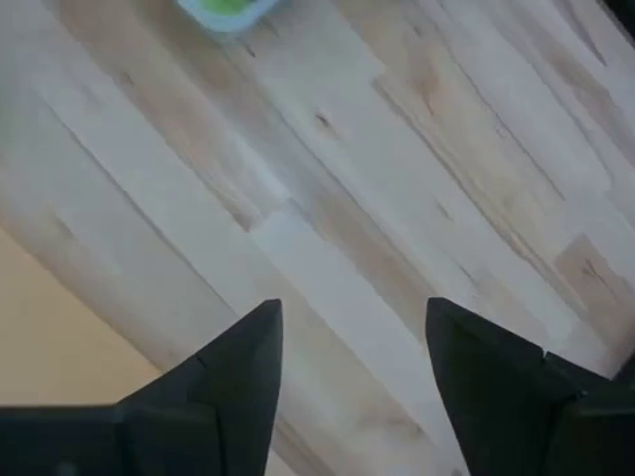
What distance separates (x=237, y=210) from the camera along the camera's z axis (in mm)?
311

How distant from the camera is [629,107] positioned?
403mm

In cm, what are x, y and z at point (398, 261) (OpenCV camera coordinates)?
(6.3, 1.8, 33.4)

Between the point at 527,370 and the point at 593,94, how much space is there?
42.6cm

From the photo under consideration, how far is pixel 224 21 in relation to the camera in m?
0.27

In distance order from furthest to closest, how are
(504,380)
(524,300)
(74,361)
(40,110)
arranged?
(524,300) > (40,110) > (74,361) > (504,380)

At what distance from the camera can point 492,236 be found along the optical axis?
1.166ft

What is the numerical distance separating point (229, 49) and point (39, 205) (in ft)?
0.57

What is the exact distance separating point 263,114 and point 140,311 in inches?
6.57

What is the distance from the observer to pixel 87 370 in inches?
10.43

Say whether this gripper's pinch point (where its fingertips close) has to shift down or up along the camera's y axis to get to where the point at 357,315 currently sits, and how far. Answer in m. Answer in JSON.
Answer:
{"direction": "down", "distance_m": 0.039}

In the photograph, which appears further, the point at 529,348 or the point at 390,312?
the point at 390,312

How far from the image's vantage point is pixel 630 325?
1.231ft

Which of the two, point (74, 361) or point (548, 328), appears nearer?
point (74, 361)

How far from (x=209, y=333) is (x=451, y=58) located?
298 millimetres

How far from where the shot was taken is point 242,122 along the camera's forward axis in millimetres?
320

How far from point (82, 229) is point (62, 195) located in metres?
0.03

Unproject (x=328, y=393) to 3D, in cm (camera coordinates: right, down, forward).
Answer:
(0.8, 11.2, 31.0)

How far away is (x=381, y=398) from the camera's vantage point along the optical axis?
31.8 centimetres

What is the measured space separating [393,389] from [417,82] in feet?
0.81

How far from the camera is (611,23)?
1.346 ft

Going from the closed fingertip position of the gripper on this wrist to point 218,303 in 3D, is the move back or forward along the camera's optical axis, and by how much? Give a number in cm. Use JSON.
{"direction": "forward", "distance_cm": 19.1}

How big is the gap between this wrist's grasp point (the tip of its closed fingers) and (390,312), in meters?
0.23

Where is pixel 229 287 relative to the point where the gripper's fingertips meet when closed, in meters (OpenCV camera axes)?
(-0.072, 0.016, 0.194)

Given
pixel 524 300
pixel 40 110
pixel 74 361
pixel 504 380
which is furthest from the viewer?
pixel 524 300

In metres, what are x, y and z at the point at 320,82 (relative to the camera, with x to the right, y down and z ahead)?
(0.002, -0.122, 0.338)
